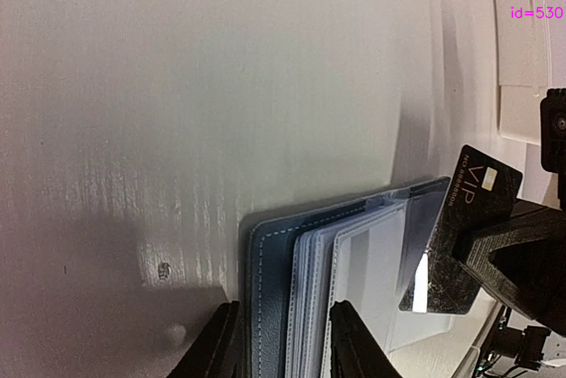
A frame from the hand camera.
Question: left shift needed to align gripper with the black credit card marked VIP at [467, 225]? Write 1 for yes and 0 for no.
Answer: 0

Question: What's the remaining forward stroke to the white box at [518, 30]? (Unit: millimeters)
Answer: 273

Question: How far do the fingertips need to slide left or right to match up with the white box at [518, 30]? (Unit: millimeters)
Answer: 265 right

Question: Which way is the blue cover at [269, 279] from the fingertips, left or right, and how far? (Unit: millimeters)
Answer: 4 left

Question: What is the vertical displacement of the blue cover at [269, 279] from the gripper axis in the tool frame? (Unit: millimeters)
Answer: 6 up

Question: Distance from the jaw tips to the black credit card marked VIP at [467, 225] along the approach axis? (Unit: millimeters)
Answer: 56

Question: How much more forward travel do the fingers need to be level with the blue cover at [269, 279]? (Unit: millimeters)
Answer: 11

